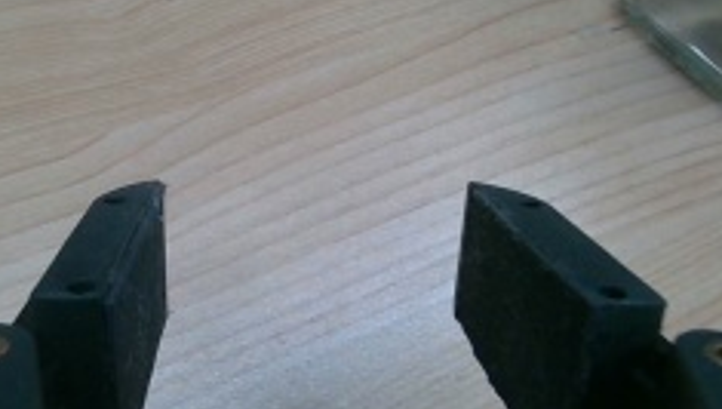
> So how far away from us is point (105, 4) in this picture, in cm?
20.1 centimetres, roughly.
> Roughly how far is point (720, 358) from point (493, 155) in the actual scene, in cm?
Looks like 11.1 centimetres.
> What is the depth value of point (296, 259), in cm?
15.1 centimetres.
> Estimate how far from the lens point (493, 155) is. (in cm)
I'd estimate 17.8 centimetres.
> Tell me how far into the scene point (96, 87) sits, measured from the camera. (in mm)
Depth: 178 millimetres.
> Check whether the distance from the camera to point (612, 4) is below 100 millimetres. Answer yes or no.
No.
